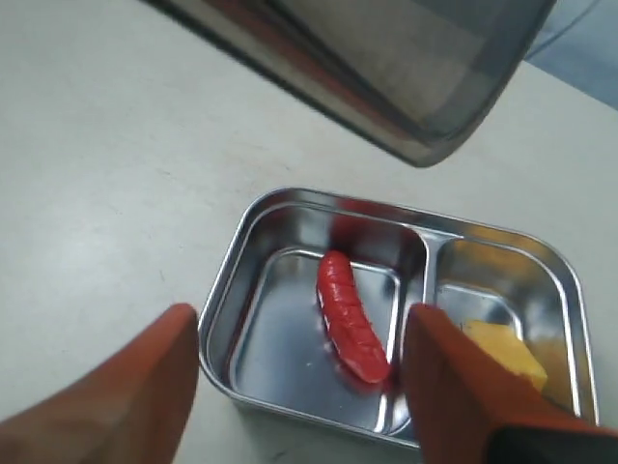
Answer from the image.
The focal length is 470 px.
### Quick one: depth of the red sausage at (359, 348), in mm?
311 mm

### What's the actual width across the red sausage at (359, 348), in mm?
27 mm

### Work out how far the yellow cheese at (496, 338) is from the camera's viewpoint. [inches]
12.3 in

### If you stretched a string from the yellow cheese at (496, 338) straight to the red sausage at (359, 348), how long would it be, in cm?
9.0 cm

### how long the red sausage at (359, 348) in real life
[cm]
9.0 cm

